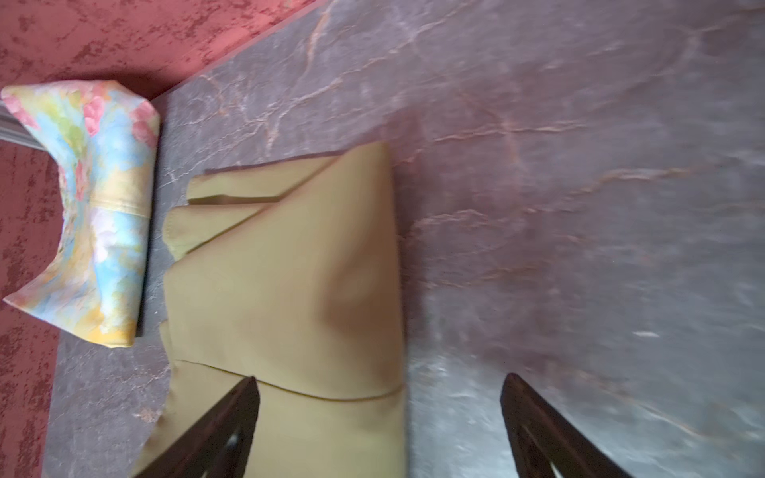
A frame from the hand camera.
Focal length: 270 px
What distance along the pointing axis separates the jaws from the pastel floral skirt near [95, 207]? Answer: 17.5 centimetres more.
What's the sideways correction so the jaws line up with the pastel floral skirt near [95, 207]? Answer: 26.9 centimetres to the left, roughly.
